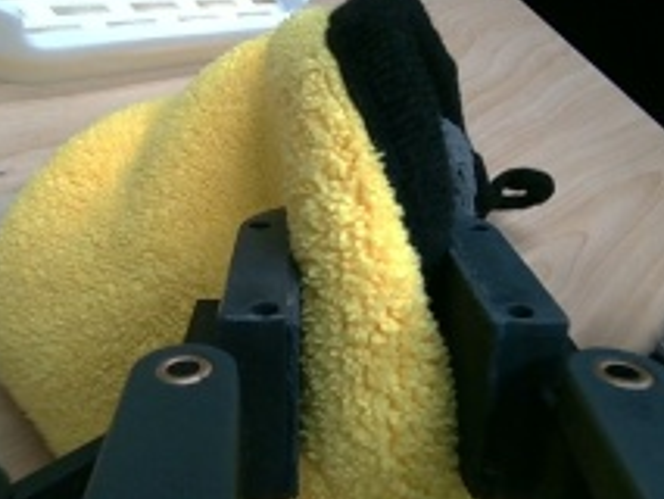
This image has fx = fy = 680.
**Distance of the yellow cloth at <135, 260> from the lens? (Unit: centimetres) No need to be exact.**
11 centimetres

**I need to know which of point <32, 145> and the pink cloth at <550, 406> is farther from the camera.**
no pink cloth in this image

